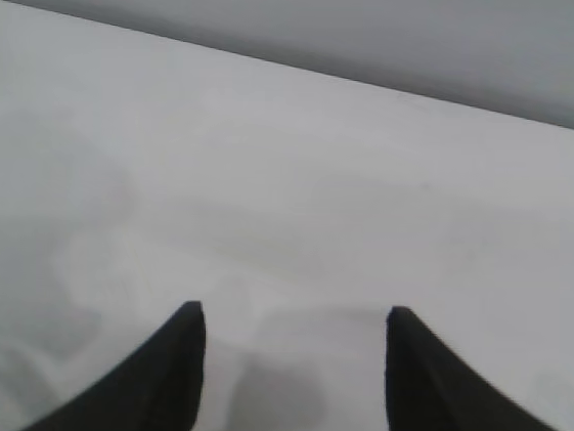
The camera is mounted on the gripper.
For point column 438, row 398 versus point column 197, row 95, closer to the camera is point column 438, row 398.
In this photo, of point column 187, row 334 and point column 73, row 207, the more distant one is point column 73, row 207.
Between point column 324, row 247 and point column 342, row 381, the more distant from the lens is point column 324, row 247.
The range from the camera to point column 112, row 281 is 29.3 cm.
As the crow flies, point column 342, row 381 to point column 197, row 95 is 21.2 cm.
distance from point column 112, row 281 to point column 73, row 207 is roughly 6.1 cm
